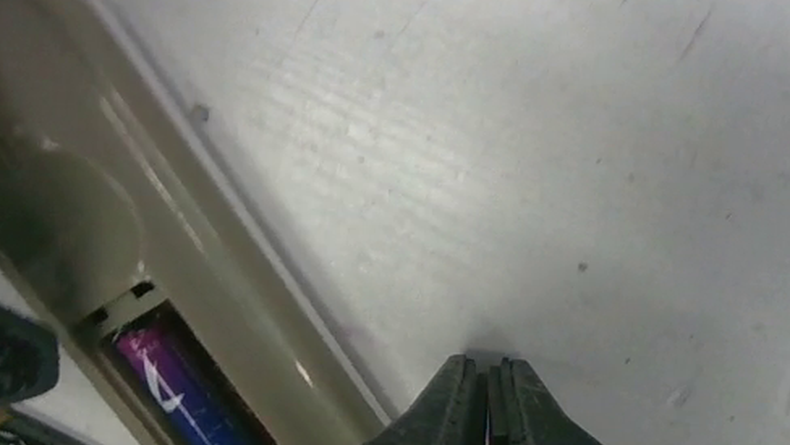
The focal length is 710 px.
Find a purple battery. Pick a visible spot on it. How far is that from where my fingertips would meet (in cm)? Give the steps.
Where the fingertips would meet: pixel (485, 371), depth ≈ 14.9 cm
Purple battery: pixel (154, 342), depth ≈ 13.6 cm
Forward = object depth − fingertip depth = 13.6 − 14.9 = -1.3 cm
Right of the fingertips ≈ -6.4 cm
Down from the fingertips ≈ -0.7 cm
Straight-line distance = √(forward² + right² + down²) = √((-1.3)² + (-6.4)² + (-0.7)²) = 6.6 cm
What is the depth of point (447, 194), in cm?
13.8
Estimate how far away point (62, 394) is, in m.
0.168
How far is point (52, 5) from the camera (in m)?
0.129
